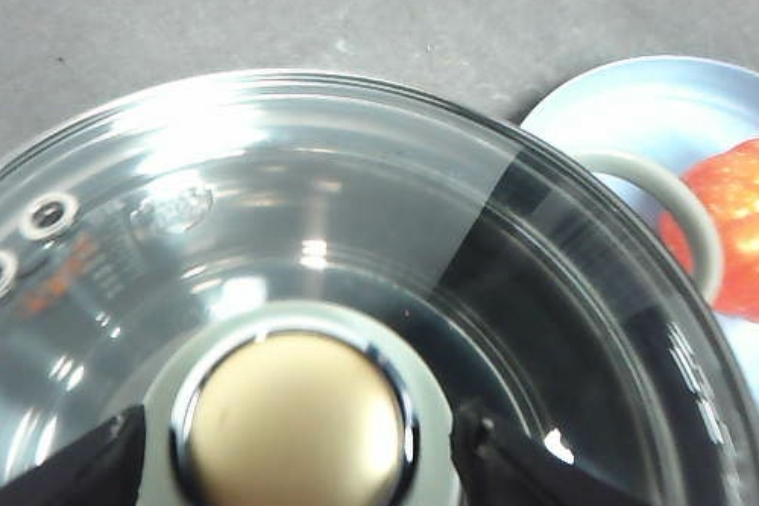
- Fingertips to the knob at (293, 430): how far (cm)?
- 0.7 cm
